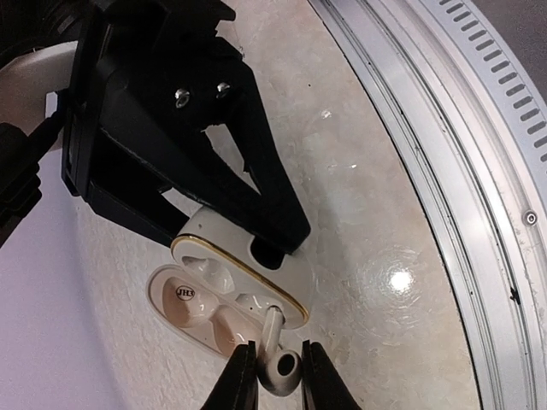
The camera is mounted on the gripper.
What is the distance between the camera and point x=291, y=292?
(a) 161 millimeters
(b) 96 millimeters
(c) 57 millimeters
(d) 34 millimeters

(b) 96 millimeters

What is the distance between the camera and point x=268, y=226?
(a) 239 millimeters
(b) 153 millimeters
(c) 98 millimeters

(c) 98 millimeters

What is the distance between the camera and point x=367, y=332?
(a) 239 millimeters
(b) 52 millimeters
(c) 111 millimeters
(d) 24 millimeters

(a) 239 millimeters

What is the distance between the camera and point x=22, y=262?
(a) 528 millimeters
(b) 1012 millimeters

(a) 528 millimeters

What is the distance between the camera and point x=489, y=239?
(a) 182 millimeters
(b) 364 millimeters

(a) 182 millimeters

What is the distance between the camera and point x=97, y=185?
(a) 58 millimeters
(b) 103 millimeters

(b) 103 millimeters

